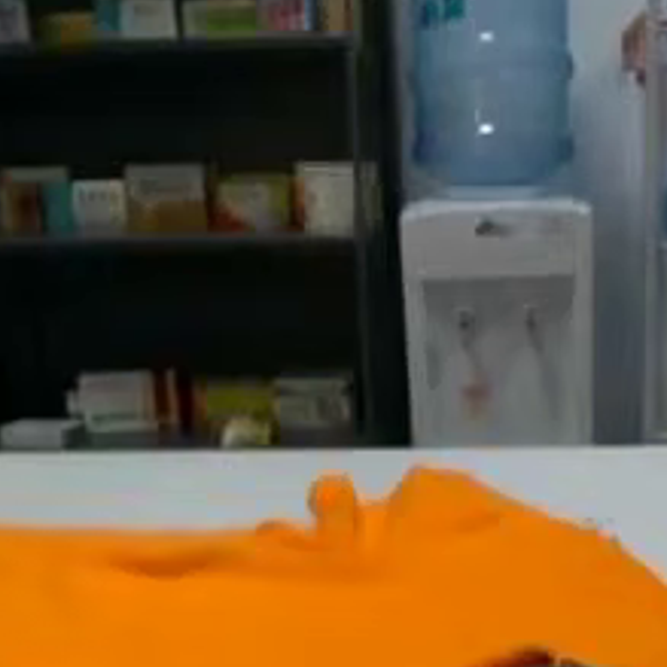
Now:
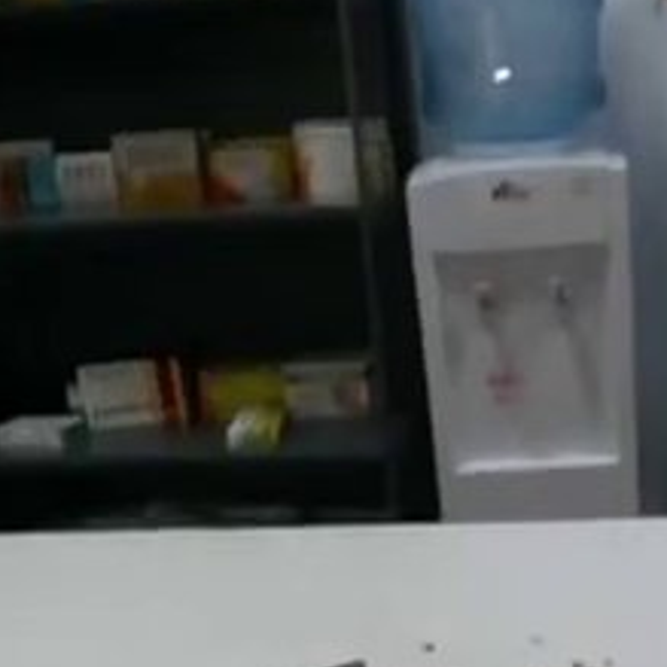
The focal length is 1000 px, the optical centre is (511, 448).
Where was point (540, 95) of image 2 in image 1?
[519, 148]
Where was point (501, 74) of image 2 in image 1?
[484, 128]
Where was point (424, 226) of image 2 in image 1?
[414, 256]
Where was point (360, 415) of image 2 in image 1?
[342, 427]
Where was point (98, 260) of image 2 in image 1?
[104, 278]
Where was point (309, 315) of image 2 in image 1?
[296, 335]
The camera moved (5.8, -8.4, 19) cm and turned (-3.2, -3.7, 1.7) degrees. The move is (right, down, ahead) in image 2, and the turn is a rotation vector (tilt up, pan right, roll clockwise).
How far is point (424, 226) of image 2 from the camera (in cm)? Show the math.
Match in image 1: (414, 256)
Lens distortion: small
Corrected for the turn = (414, 256) rotated by (3.2, 3.7, -1.7) degrees = (472, 200)
Shift in x = 472 - 424 = 48 px
Pixels from centre = 472 - 511 = -39 px
Depth = (focal length * move right - pixels from centre * move ahead) / shift = (1000 * 5.8 - (-39) * 19) / 48 = (5800 - (-741)) / 48 = 6541 / 48 = 136.3 cm
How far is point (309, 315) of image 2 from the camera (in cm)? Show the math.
Match in image 1: (296, 335)
Lens distortion: small
Corrected for the turn = (296, 335) rotated by (3.2, 3.7, -1.7) degrees = (357, 285)
Shift in x = 357 - 309 = 48 px
Pixels from centre = 357 - 511 = -154 px
Depth = (focal length * move right - pixels from centre * move ahead) / shift = (1000 * 5.8 - (-154) * 19) / 48 = (5800 - (-2926)) / 48 = 8726 / 48 = 181.8 cm
